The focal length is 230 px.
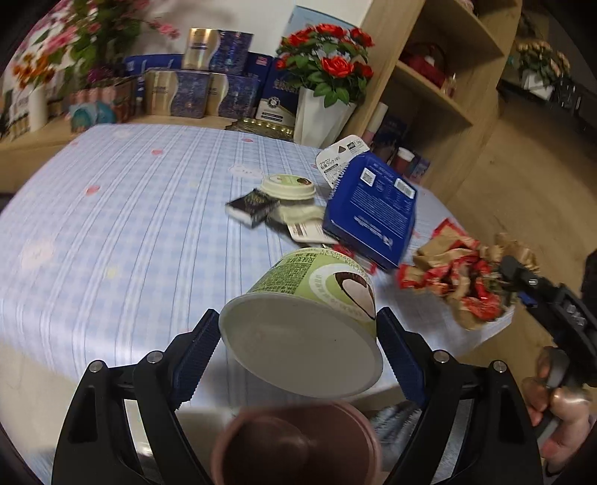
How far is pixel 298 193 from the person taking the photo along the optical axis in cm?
32.8

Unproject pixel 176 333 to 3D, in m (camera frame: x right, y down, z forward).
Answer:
(-0.103, 0.074, 0.169)

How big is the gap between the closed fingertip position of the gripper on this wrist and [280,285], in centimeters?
3.7

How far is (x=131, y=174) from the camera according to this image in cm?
29.0

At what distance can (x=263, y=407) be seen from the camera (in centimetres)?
16.3

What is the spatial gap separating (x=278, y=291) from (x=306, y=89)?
629 mm

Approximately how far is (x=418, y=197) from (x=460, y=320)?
600 millimetres

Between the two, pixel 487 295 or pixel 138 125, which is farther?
pixel 138 125

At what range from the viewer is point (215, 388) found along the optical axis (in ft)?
0.511

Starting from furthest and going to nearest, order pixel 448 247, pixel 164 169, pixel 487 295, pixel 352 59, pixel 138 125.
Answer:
pixel 352 59
pixel 138 125
pixel 164 169
pixel 448 247
pixel 487 295

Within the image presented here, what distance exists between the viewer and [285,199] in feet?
1.072

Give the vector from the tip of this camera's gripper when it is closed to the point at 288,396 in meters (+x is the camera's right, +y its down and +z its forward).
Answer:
(-0.007, 0.097, 0.043)

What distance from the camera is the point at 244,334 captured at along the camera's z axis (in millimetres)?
116

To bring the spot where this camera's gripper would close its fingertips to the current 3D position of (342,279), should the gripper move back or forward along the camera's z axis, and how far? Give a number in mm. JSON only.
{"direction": "back", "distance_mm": 24}

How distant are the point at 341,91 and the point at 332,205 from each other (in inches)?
14.85

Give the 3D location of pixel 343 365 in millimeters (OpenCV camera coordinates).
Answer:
(25, 65, 113)

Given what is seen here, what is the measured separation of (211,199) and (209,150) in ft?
0.568

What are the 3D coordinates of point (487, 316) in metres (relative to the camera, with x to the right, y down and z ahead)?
(0.159, 0.057, 0.135)

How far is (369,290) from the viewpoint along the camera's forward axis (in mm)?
117

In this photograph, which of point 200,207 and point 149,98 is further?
point 149,98

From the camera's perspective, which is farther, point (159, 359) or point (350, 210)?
point (350, 210)

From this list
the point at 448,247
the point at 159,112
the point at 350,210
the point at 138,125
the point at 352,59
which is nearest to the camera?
the point at 448,247

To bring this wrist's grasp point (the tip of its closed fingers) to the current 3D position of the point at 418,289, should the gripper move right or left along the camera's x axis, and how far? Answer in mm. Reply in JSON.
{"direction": "right", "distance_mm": 113}

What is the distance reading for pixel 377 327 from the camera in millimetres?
103

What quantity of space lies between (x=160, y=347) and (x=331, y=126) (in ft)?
2.138

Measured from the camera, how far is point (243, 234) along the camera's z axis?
28.1 centimetres

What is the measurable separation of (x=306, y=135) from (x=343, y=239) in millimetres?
456
